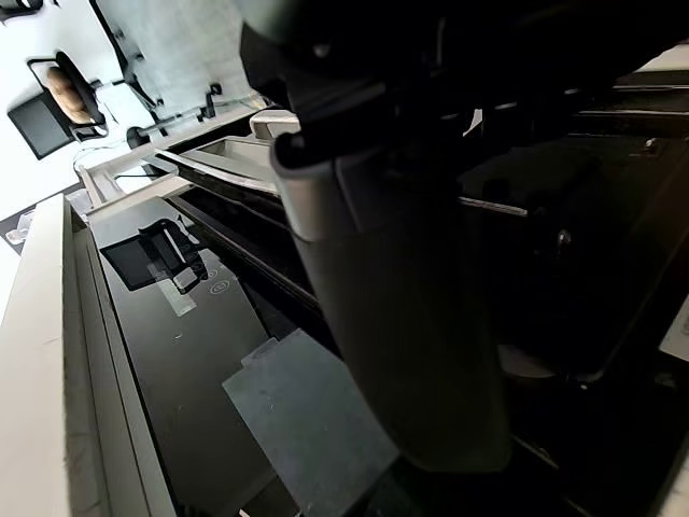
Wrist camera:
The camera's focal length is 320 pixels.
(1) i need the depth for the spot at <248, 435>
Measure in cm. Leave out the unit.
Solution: 11.4
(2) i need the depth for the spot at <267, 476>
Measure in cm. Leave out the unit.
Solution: 10.3
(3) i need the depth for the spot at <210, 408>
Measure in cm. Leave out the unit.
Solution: 12.8
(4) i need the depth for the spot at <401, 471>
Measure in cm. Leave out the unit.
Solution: 9.2
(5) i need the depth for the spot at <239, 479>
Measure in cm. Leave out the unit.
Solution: 10.8
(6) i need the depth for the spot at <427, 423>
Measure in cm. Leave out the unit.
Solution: 6.5
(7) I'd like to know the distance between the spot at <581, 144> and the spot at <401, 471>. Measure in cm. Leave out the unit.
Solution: 21.5
